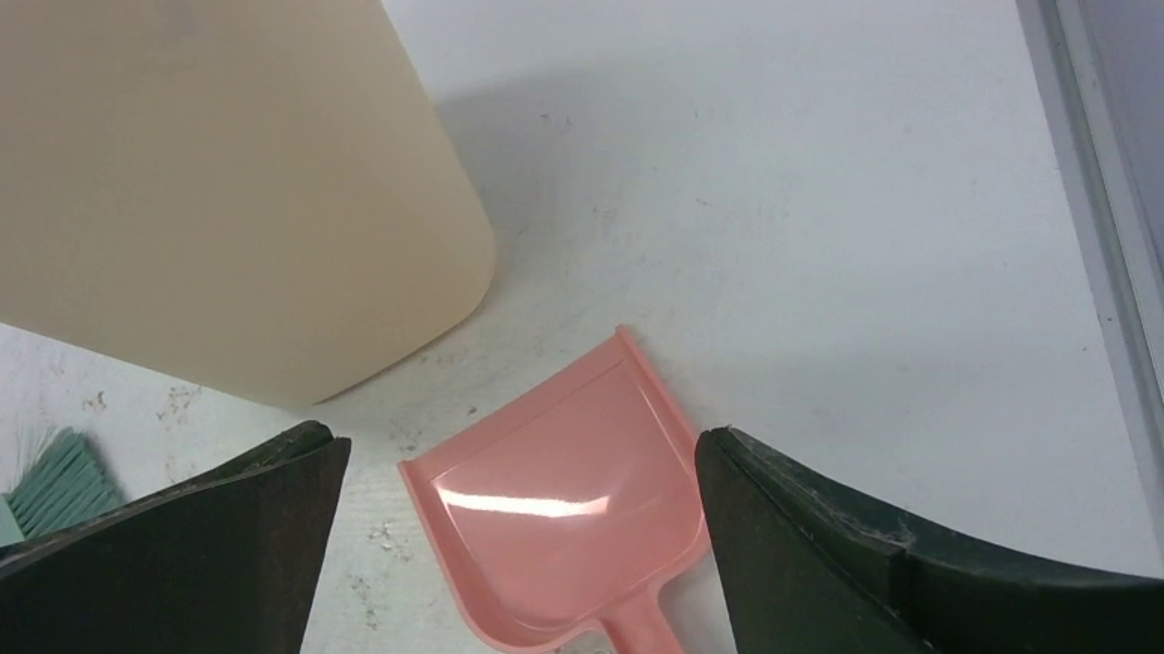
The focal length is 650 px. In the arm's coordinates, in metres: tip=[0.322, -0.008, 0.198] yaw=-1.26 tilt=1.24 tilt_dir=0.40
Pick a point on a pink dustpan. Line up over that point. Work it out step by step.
Pink dustpan: pixel (555, 495)
Going straight down, the gripper lands at: (624, 525)
Error right in the picture ≈ -0.035 m
Error up in the picture ≈ 0.016 m
Picture right, in the arm's axes = (cos(yaw), sin(yaw)) = (cos(-1.26), sin(-1.26)) = (0.306, -0.952)
Picture up, in the arm's axes = (-sin(yaw), cos(yaw)) = (0.952, 0.306)
Move = error right × picture right + error up × picture up = -0.035 × (0.306, -0.952) + 0.016 × (0.952, 0.306) = (0.005, 0.038) m
Goal = tip + move = (0.322, -0.008) + (0.005, 0.038) = (0.327, 0.030) m
Length of the move = √(0.005² + 0.038²) = 0.038 m
Lined up before the move (within 0.02 m)? 0.038 ≥ 0.02, so no
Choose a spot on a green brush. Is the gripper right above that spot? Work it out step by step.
Green brush: pixel (65, 494)
Going straight down, the gripper lands at: (624, 525)
Error right in the picture ≈ -0.359 m
Error up in the picture ≈ 0.029 m
Picture right, in the arm's axes = (cos(yaw), sin(yaw)) = (cos(-1.26), sin(-1.26)) = (0.306, -0.952)
Picture up, in the arm's axes = (-sin(yaw), cos(yaw)) = (0.952, 0.306)
Move = error right × picture right + error up × picture up = -0.359 × (0.306, -0.952) + 0.029 × (0.952, 0.306) = (-0.082, 0.351) m
Goal = tip + move = (0.322, -0.008) + (-0.082, 0.351) = (0.240, 0.343) m
Length of the move = √((-0.082)² + 0.351²) = 0.360 m
Lined up (within 0.02 m)? 0.360 ≥ 0.02, so no
